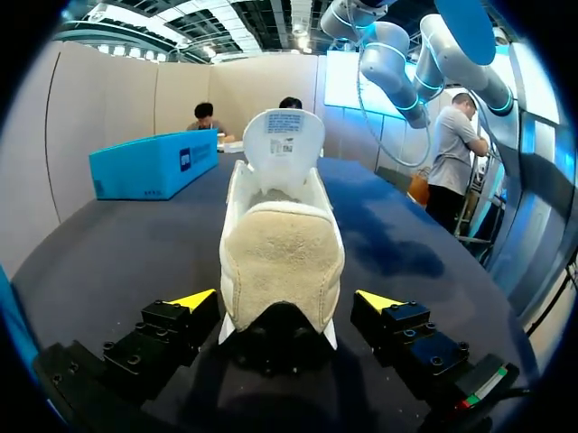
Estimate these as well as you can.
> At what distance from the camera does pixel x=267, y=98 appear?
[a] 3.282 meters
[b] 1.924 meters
b
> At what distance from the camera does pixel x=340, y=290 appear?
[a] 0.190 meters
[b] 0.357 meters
a
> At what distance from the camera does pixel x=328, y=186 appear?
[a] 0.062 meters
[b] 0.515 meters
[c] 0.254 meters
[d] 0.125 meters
b
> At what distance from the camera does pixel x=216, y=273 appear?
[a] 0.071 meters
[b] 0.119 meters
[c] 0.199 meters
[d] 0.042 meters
c
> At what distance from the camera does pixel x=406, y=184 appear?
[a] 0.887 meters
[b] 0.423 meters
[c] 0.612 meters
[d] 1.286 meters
d
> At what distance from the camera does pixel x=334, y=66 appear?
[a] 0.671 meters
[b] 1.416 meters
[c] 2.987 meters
b
